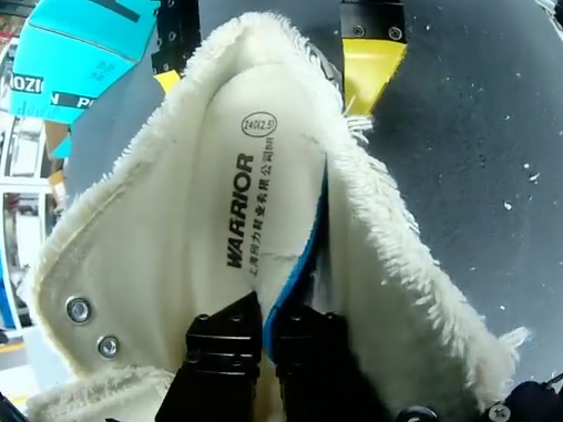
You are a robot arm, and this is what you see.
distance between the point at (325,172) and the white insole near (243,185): 1.4 in.
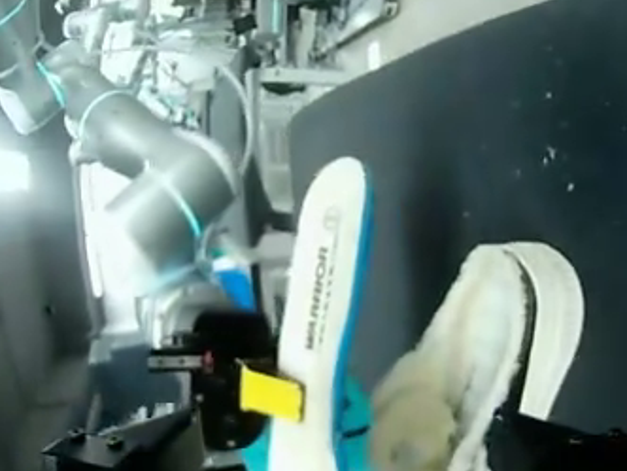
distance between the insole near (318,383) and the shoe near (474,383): 6.4 in.
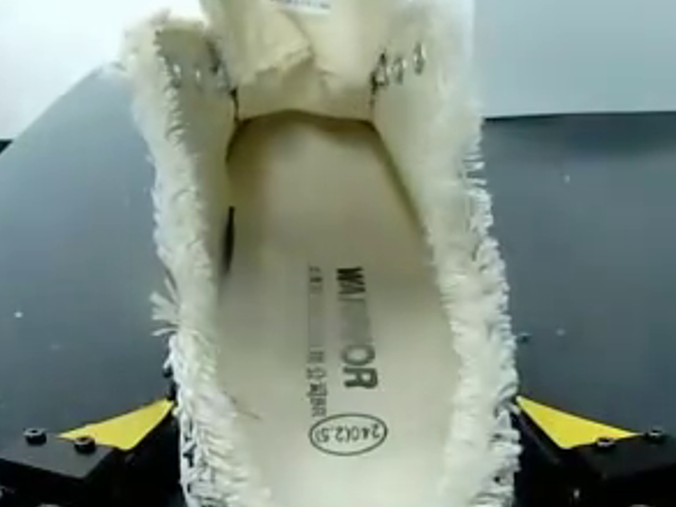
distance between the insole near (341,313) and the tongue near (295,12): 4.0 in.
